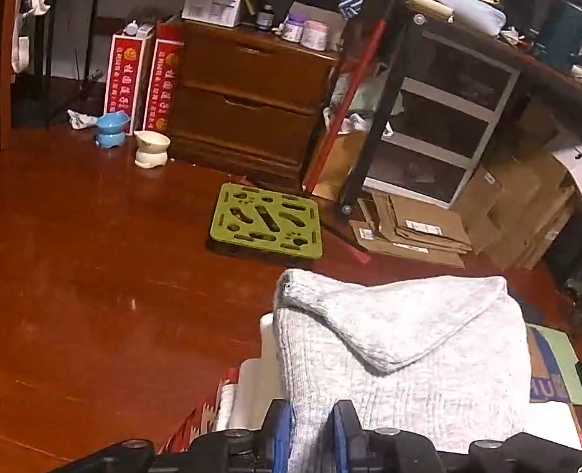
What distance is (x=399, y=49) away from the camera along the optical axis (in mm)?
1220

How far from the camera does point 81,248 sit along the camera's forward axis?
3.621 ft

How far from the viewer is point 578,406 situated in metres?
1.063

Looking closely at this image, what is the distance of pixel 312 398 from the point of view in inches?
6.23

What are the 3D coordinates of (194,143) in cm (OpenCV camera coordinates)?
(-32.7, -32.1, 153.6)

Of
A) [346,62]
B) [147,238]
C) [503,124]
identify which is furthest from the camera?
[503,124]

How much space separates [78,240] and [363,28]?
101.3 cm

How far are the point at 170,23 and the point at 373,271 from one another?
105.0 cm

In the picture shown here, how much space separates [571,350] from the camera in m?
1.254

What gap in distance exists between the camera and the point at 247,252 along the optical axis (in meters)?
1.233

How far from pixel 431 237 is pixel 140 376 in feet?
3.487

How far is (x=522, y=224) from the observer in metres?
1.496

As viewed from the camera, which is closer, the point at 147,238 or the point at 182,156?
the point at 147,238

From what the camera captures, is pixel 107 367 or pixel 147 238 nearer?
pixel 107 367

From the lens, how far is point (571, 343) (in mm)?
1293

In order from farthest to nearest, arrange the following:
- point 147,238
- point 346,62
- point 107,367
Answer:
point 346,62
point 147,238
point 107,367

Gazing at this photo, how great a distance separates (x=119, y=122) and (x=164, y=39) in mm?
338

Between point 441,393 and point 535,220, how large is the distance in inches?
59.98

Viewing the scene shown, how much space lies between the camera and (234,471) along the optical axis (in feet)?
0.289

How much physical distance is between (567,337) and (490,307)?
1380 millimetres

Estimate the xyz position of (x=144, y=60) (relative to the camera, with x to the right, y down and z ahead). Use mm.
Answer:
(-515, -632, 1497)

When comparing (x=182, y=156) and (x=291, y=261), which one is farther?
(x=182, y=156)

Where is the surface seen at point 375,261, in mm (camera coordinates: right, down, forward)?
(255, 74, 1385)
